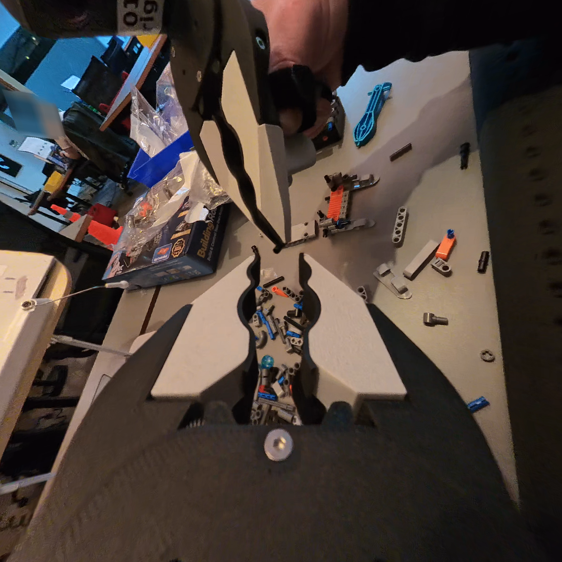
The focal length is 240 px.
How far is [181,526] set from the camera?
0.039 metres

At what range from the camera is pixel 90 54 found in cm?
464.3

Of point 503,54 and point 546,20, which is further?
point 503,54

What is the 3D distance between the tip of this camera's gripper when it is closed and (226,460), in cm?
11.7

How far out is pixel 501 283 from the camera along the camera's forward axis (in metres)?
0.166

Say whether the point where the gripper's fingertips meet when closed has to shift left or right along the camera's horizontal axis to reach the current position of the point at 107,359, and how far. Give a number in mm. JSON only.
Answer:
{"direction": "left", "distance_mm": 366}

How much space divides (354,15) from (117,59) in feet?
15.437

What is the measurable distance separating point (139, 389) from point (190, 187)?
1.097 feet

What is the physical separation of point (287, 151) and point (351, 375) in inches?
5.47

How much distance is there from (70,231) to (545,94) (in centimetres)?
197.9

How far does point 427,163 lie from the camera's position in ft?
0.794

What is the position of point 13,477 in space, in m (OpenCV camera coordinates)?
(-1.538, 1.130, 1.358)

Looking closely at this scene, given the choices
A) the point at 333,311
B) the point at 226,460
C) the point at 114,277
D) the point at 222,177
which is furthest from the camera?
the point at 114,277

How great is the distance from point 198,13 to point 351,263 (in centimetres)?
21.3

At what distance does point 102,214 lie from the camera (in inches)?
135.04

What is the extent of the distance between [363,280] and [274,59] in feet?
0.602

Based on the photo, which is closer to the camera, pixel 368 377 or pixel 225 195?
pixel 368 377

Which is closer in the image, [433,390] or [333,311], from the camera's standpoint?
[433,390]

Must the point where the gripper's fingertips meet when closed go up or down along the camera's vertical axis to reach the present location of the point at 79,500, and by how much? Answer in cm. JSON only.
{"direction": "down", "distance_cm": 5.7}

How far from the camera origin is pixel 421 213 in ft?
0.744

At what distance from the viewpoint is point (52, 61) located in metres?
4.523

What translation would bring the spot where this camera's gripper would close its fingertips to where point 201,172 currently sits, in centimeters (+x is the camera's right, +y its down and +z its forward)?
(-12.0, -14.7, 20.3)

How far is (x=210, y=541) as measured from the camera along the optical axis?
38 mm

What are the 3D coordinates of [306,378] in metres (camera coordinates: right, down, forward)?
(0.008, 0.031, 0.076)

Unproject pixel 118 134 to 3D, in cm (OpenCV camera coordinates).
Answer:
(-216.0, -194.6, 313.2)

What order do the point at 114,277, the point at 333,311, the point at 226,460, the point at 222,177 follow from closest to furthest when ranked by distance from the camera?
the point at 226,460 → the point at 333,311 → the point at 222,177 → the point at 114,277

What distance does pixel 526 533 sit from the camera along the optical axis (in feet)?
0.135
